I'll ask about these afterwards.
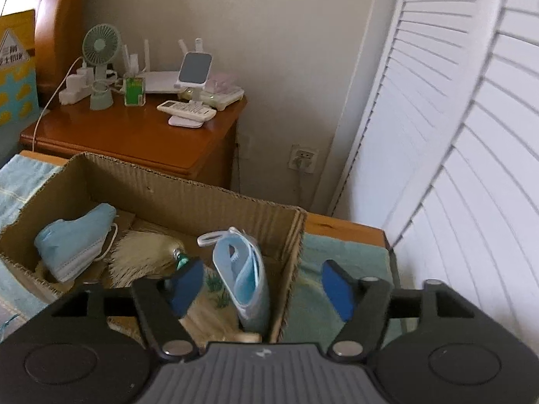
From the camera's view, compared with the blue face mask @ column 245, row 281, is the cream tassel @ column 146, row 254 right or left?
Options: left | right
left

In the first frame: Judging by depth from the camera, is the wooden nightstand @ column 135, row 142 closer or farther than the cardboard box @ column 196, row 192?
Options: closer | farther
farther

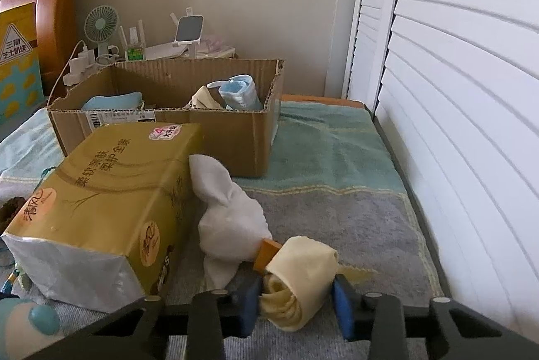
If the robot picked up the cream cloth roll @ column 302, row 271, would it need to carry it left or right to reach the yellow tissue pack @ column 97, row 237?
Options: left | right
left

